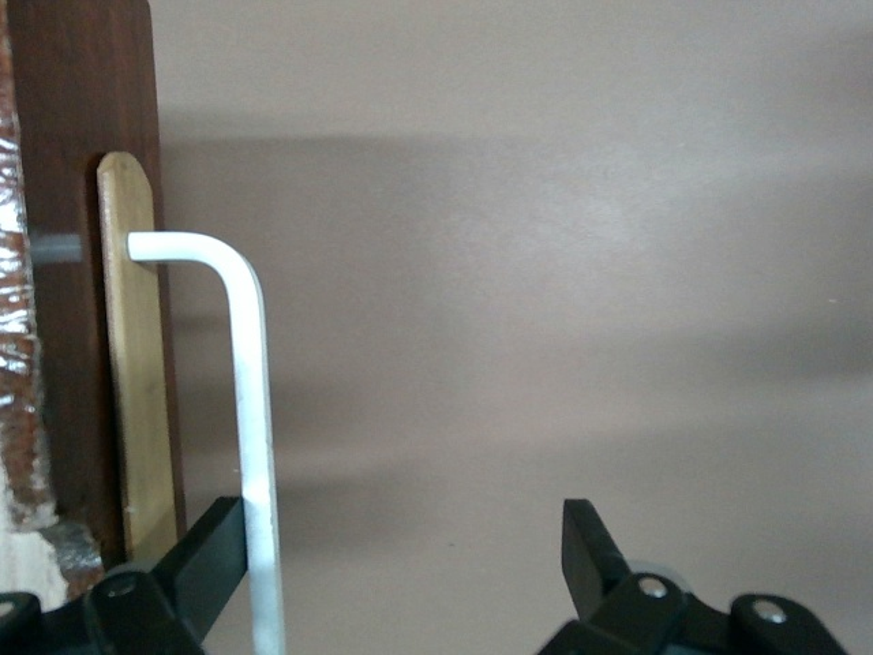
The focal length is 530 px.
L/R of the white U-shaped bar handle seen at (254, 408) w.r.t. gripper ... Left
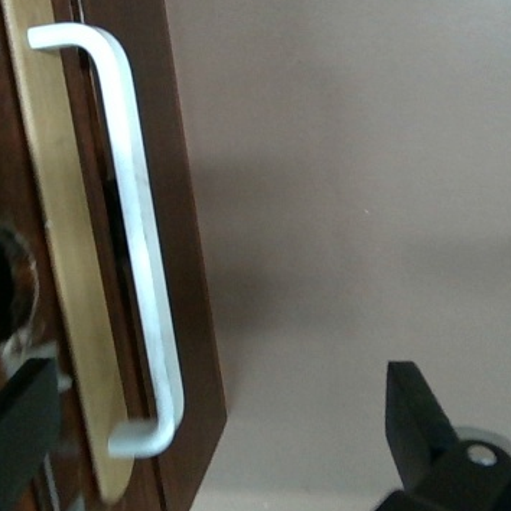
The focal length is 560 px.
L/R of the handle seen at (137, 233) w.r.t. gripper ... Left
